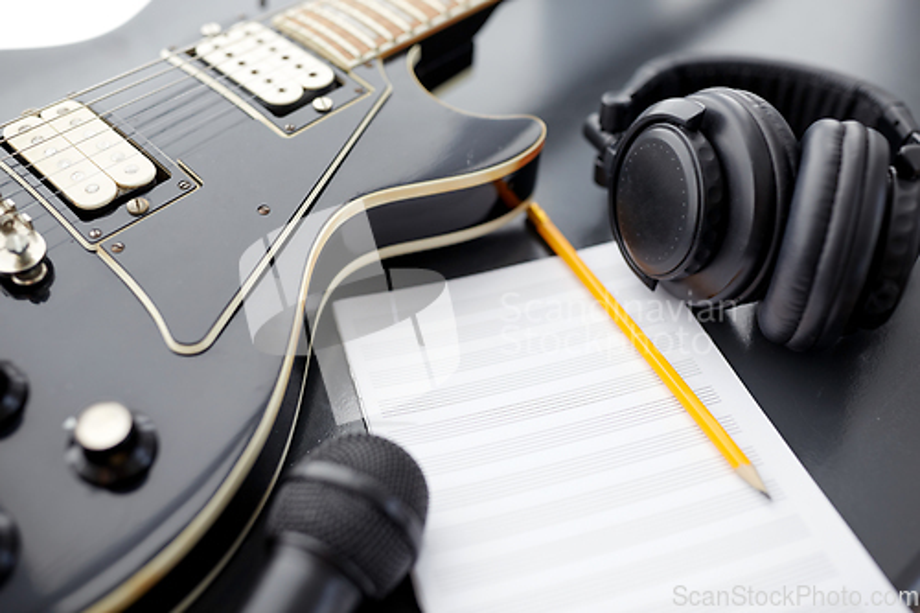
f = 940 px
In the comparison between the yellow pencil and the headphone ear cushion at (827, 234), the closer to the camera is the headphone ear cushion.
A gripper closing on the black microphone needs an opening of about 50 mm.
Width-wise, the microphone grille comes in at 48 mm.
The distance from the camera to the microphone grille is 303 mm.
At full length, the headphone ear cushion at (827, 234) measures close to 84 mm.
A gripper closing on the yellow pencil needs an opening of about 7 mm.
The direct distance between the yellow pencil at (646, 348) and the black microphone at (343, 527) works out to 165 mm.
